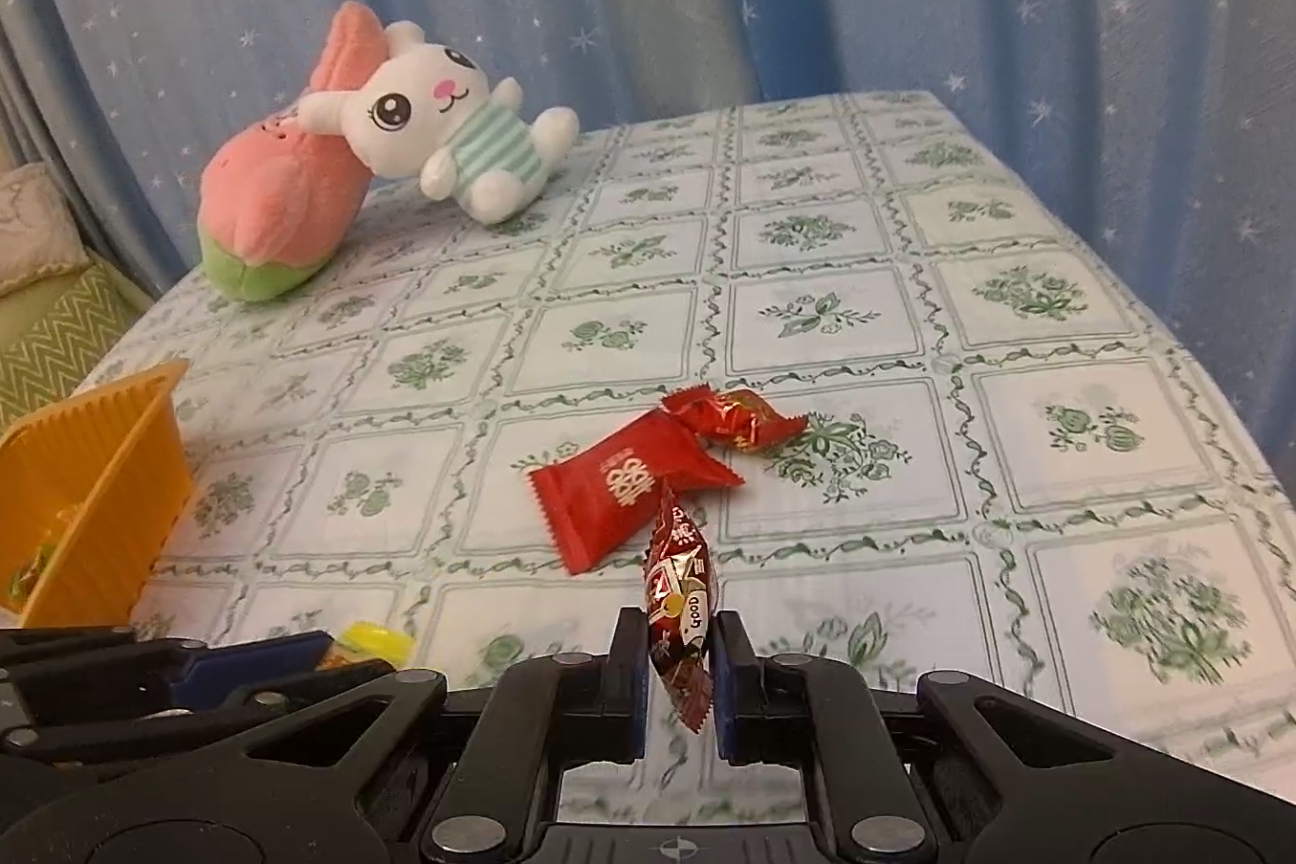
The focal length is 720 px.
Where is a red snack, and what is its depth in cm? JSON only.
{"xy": [596, 496], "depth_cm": 24.3}
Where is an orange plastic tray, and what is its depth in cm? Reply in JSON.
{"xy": [102, 569], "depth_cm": 24.9}
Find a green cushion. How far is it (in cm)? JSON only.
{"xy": [76, 344], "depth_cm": 94.5}
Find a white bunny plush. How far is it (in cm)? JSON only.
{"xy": [427, 116], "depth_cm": 43.5}
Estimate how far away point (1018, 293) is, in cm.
30.1
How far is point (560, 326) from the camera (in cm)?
35.6
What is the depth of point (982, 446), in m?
0.24
